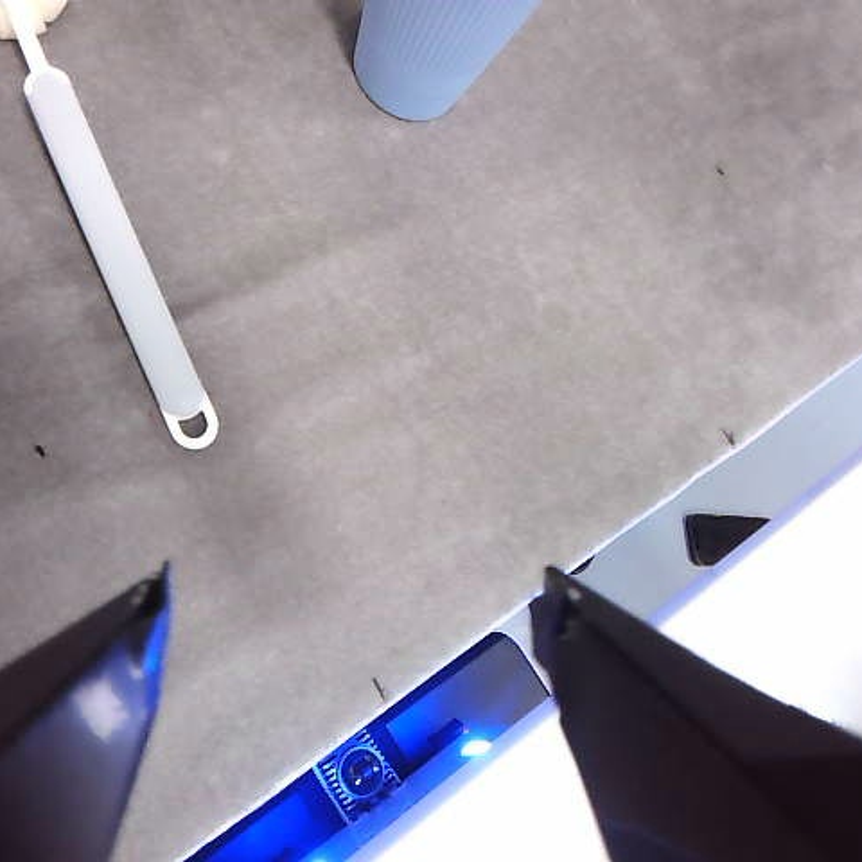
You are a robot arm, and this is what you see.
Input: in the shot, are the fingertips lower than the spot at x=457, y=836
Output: no
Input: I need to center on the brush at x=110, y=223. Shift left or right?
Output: left
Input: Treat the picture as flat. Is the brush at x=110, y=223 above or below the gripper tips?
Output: above
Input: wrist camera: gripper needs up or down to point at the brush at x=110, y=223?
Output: up
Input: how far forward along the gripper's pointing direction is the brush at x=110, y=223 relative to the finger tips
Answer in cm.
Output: 21.8
